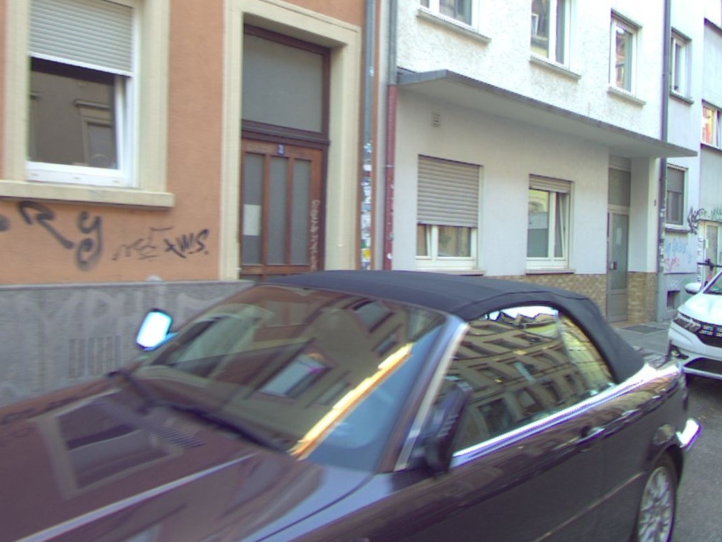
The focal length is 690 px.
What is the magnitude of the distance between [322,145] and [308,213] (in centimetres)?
72

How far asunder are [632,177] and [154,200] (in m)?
11.2

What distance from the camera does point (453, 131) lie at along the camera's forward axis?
29.7ft

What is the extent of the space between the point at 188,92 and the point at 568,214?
25.4 ft

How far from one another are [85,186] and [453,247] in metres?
5.61

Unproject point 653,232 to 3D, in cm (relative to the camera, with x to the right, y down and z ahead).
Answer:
(552, -74, 1428)

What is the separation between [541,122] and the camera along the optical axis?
10742 mm

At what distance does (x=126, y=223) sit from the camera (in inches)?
217

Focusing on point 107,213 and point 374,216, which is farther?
point 374,216

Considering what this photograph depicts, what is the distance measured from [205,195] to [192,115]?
0.70m

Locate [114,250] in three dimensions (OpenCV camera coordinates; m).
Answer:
(-2.02, -0.16, 5.43)

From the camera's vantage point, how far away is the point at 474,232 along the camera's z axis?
9718 millimetres

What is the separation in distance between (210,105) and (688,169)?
505 inches

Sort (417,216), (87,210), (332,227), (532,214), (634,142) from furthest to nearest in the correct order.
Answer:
(634,142)
(532,214)
(417,216)
(332,227)
(87,210)

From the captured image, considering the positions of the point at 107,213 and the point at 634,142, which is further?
the point at 634,142

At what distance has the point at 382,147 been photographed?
7.95 meters

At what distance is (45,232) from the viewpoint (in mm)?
4967

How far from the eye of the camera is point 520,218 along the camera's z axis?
1037cm

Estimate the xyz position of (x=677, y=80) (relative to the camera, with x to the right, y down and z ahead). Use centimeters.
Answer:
(669, -395, 1595)

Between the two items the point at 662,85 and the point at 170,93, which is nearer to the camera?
the point at 170,93

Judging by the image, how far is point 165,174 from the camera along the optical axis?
19.0 feet

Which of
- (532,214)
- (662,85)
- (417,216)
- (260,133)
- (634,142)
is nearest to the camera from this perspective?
(260,133)

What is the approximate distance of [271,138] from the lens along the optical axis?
6969 millimetres
